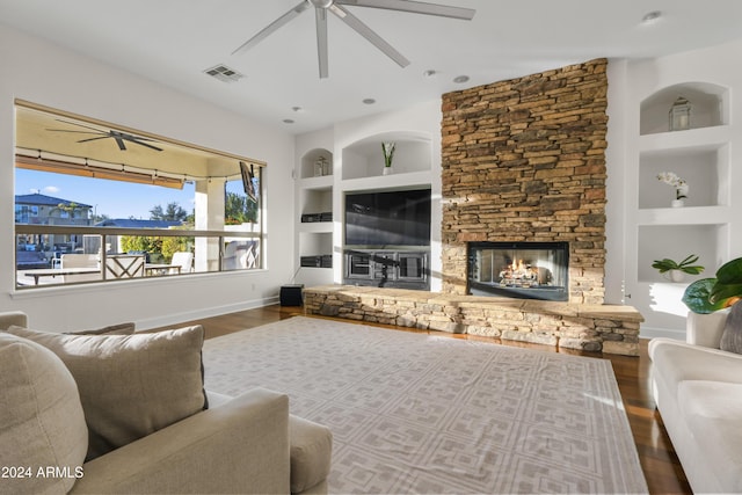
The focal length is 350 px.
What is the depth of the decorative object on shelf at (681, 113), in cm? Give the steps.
Edges: (679, 96), (679, 130)
Actual size ~ 36.5 cm
Size in the image = 130 - 96 = 34 px
Depth = focal length * actual size / size in the image = 350 * 36.5 / 34 = 375.7 cm
